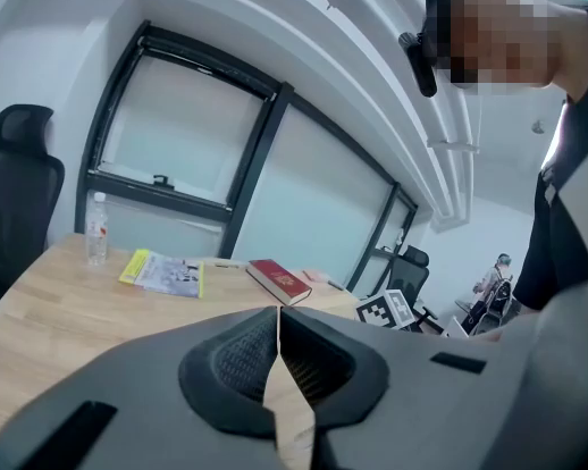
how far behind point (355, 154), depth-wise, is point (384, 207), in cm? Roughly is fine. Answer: 56cm
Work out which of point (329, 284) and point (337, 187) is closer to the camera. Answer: Point (329, 284)
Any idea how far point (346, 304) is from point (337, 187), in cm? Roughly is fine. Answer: 102cm
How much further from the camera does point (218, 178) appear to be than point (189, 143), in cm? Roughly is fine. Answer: 17cm
